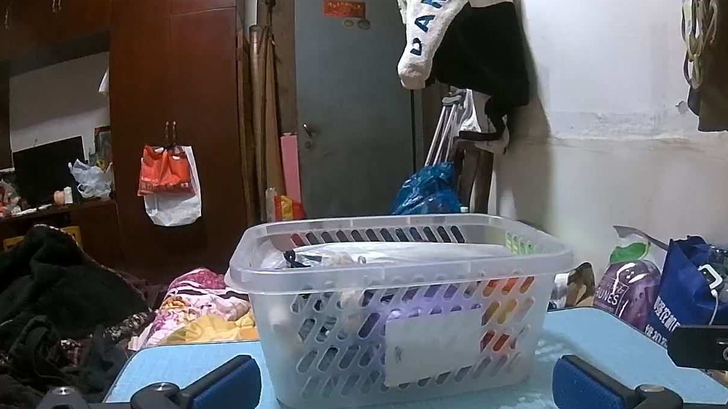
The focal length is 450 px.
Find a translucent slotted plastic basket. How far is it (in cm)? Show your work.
Position in the image: (399, 310)
Opposite edges: (254, 319), (549, 298)
Apparent size = √((549 − 254)² + (319 − 298)²) = 296 px
True size ≈ 24.2 cm
Depth = focal length × true size ÷ apparent size = 450 × 24.2 ÷ 296 = 36.8 cm
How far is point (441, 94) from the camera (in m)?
2.478
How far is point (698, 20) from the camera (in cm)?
47.5
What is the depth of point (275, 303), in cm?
31.7
